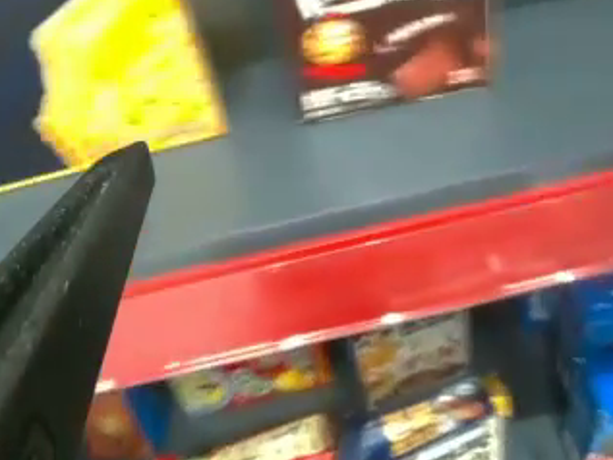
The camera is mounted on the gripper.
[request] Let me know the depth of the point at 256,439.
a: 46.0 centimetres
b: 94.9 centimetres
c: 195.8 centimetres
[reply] a
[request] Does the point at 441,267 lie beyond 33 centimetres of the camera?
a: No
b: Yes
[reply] a
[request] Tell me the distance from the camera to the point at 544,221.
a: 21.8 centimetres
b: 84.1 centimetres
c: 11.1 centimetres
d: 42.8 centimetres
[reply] a
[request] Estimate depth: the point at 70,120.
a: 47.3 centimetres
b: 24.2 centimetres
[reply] b
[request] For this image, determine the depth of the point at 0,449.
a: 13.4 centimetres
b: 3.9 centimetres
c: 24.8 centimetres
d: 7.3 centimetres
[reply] d
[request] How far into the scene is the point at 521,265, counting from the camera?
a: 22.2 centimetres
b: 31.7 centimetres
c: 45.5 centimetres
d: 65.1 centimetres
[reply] a
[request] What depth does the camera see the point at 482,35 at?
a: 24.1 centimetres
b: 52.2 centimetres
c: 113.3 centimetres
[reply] a
